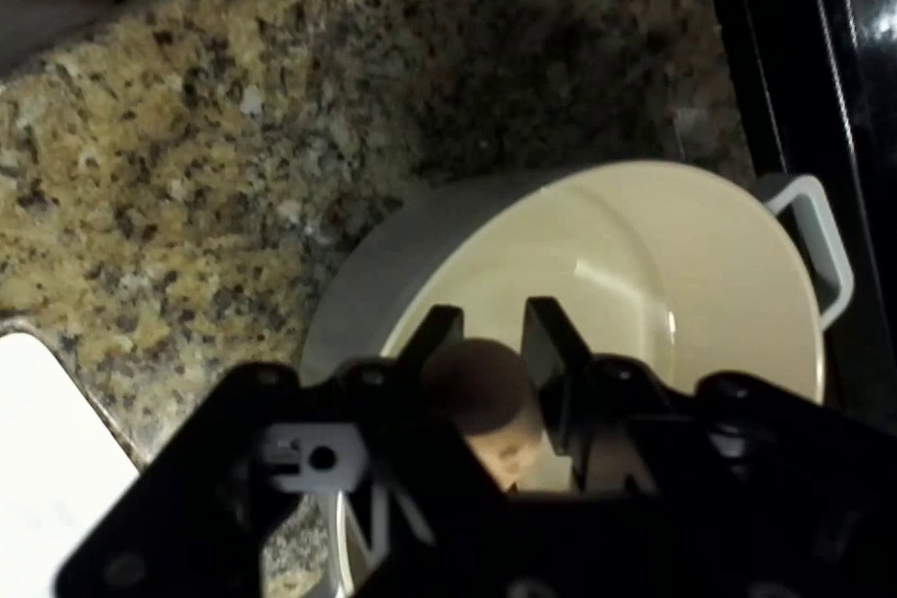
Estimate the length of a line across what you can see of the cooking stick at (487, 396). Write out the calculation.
True span: about 2.8 cm
Endpoints: (442, 347), (538, 452)
Span in the image = sqrt((538 - 442)^2 + (452 - 347)^2) = 142 px
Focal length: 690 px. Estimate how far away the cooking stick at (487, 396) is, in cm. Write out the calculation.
Depth = focal length * true span / span in the image = 690 * 2.8 / 142 = 13.6 cm
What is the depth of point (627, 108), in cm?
38.1
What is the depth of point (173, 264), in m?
0.31
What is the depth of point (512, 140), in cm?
35.9
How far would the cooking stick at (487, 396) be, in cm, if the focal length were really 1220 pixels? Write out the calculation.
Depth = focal length * true span / span in the image = 1220 * 2.8 / 142 = 24.1 cm
